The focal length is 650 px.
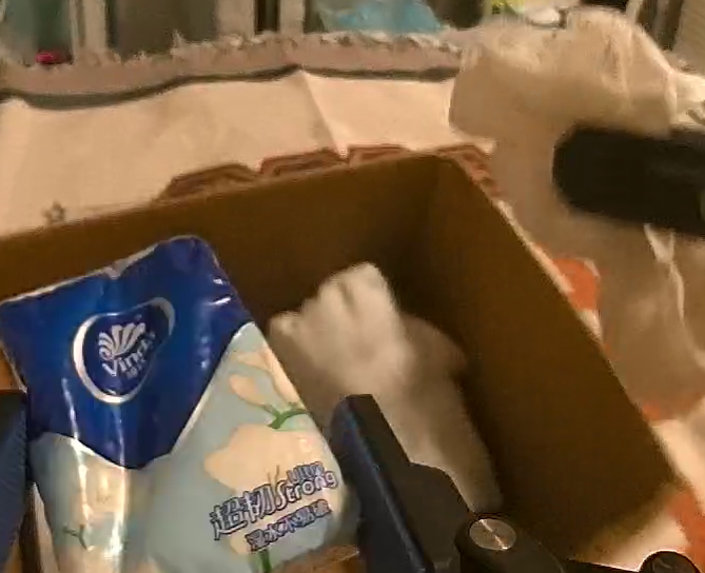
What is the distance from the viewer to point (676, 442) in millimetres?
337

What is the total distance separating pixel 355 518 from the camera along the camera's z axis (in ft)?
0.328

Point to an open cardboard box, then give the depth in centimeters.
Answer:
(557, 336), 23.9 centimeters

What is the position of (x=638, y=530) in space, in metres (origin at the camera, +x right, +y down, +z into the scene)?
(0.090, 0.072, 0.173)

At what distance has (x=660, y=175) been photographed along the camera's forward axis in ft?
0.354

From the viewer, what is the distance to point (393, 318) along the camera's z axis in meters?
0.280

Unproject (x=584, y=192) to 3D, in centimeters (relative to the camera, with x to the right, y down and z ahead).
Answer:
(4.6, -1.7, 12.1)

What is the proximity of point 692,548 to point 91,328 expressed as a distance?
1.041 ft

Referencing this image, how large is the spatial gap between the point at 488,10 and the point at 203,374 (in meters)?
2.092

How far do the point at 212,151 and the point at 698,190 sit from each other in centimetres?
38.0

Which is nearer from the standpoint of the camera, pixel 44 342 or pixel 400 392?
pixel 44 342

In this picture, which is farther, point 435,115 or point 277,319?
point 435,115

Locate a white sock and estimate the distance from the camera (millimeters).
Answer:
(378, 357), 269 millimeters

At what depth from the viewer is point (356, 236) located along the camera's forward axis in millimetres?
297

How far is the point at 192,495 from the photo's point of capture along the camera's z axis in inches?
3.71

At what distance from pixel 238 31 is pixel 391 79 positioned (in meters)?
1.282

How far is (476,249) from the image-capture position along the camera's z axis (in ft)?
0.916

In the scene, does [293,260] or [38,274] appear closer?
[38,274]

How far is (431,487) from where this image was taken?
0.313 ft
